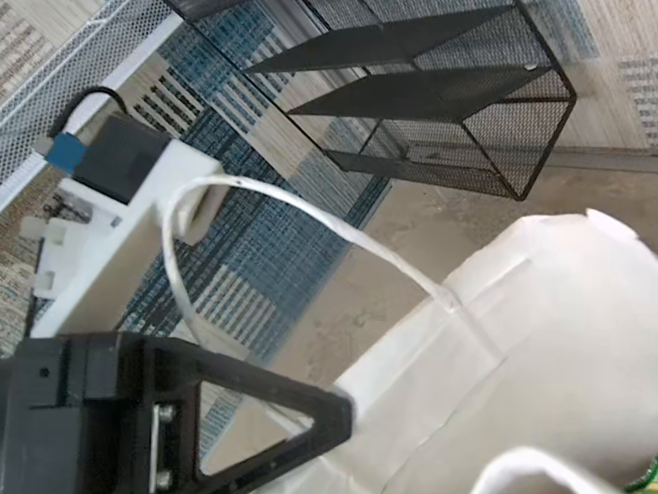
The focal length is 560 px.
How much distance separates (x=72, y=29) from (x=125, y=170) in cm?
55.1

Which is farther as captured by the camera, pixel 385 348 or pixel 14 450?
pixel 385 348

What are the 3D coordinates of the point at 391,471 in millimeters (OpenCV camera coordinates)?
(29, 91, 246)

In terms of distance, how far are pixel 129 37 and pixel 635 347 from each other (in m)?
0.649

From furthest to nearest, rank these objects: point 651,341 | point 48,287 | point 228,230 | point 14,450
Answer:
point 228,230 > point 48,287 > point 651,341 > point 14,450

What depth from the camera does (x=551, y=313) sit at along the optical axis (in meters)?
0.228

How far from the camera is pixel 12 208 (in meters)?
0.703

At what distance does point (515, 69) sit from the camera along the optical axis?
0.525m

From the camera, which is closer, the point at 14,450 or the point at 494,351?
the point at 14,450

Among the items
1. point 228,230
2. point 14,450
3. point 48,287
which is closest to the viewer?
point 14,450

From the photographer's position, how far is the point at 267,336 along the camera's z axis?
870mm

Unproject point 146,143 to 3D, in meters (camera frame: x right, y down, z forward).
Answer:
(-0.067, -0.038, 0.238)

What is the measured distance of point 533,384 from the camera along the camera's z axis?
24.3cm

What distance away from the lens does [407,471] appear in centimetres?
24.7

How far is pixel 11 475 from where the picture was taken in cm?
18.2

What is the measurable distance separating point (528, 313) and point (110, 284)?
166 millimetres

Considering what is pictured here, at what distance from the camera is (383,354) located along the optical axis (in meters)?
0.246

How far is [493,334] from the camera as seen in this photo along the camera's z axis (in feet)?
0.782

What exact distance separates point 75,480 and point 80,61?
23.47 inches

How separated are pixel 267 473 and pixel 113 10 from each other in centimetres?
60.4

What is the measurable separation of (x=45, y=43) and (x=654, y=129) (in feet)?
2.167

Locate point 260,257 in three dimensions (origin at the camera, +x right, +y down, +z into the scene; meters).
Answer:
(-0.087, 0.013, 0.847)
